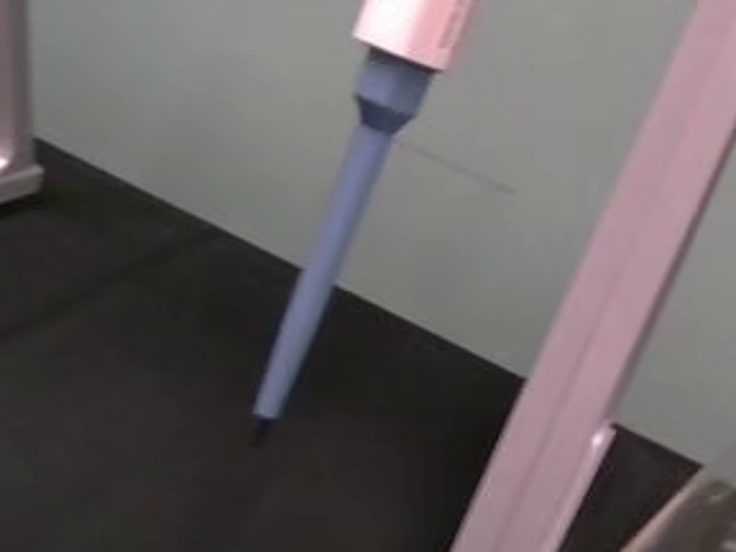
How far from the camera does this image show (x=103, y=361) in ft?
1.267

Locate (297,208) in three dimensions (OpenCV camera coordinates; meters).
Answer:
(-0.051, -0.052, 0.797)

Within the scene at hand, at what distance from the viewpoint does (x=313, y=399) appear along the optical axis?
397 millimetres

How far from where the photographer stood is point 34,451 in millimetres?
339

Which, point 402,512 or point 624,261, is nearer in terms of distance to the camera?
point 624,261

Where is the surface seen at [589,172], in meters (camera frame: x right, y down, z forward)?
(0.150, -0.070, 0.668)

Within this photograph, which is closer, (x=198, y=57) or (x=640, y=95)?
(x=640, y=95)

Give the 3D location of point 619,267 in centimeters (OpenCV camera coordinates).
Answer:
(6.2, -0.2, 24.2)

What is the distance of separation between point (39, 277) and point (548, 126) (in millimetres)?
366

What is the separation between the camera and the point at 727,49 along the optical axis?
0.731 ft

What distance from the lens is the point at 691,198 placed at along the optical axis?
23.3 cm

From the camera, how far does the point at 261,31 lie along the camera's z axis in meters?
0.761

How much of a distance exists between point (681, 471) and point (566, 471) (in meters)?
0.179

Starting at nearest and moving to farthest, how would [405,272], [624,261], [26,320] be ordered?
[624,261] → [26,320] → [405,272]

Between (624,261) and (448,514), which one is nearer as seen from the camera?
(624,261)

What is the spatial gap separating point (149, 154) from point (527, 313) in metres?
0.337

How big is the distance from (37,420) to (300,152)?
0.453 m

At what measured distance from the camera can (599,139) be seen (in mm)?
658

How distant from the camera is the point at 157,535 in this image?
1.050 feet

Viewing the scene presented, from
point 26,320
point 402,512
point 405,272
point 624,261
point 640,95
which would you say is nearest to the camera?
point 624,261

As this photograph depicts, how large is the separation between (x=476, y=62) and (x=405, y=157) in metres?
0.092

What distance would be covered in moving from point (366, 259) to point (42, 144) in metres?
0.307

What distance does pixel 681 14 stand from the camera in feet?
1.998
